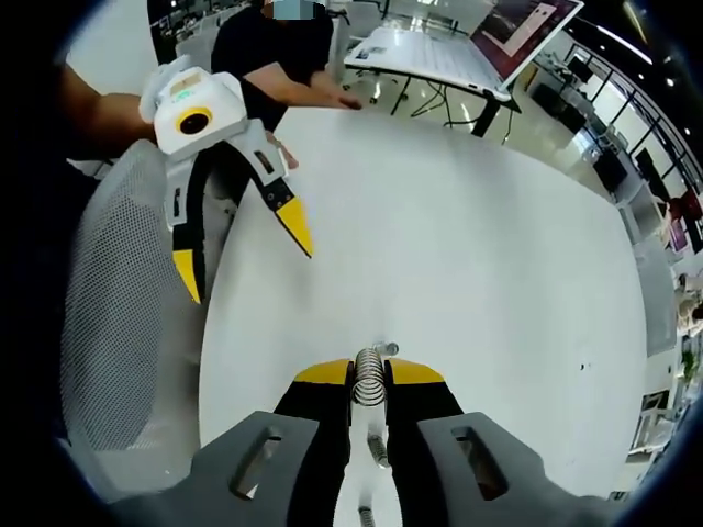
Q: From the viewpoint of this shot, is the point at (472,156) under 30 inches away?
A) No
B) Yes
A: B)
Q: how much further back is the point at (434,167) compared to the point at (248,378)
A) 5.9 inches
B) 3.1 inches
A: A)
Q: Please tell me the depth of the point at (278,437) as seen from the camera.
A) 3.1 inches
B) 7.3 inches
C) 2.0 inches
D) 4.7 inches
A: C)
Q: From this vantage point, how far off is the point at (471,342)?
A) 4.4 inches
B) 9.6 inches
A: B)
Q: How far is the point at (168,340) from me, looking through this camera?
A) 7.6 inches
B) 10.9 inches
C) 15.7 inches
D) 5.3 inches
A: A)
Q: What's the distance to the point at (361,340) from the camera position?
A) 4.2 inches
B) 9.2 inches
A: B)
